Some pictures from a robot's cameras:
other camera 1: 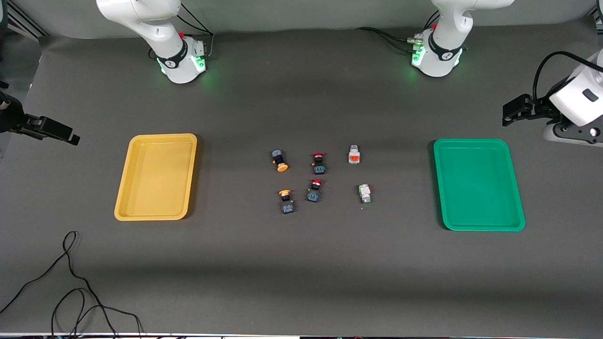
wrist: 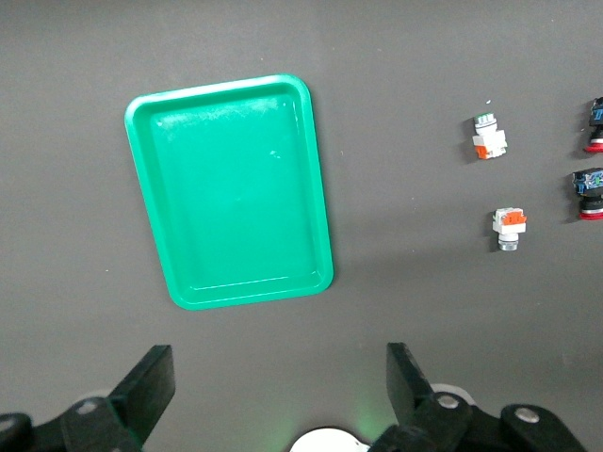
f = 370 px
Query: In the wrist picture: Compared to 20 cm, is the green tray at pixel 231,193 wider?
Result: yes
